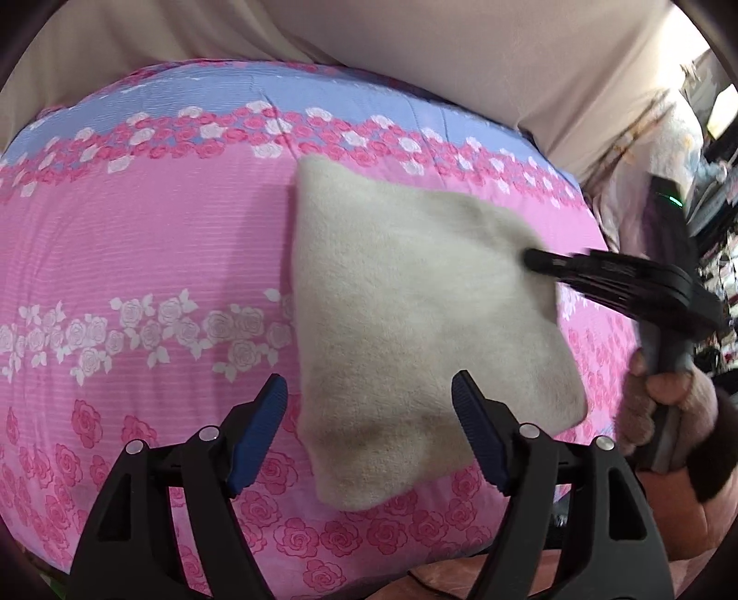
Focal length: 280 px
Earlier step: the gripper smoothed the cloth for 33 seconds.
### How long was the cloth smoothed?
33 seconds

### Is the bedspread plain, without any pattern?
No, it has a floral pattern.

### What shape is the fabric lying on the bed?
It is a roughly four-sided shape with rounded, uneven edges.

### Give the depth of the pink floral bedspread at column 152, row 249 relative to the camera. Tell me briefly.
Estimated at 8.0 inches.

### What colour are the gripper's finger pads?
Dark blue

